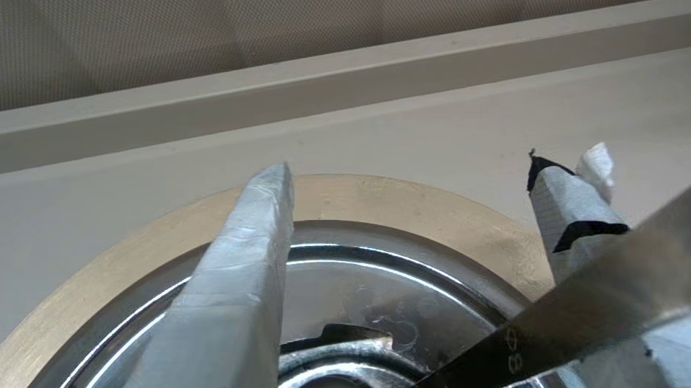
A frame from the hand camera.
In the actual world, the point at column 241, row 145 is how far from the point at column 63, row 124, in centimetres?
approx. 8.8 centimeters

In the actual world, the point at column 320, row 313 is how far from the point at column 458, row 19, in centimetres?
approx. 18.2 centimeters

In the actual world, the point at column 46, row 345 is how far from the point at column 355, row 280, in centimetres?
approx. 13.2 centimeters

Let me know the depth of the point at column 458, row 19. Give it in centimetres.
approx. 26.4 centimeters

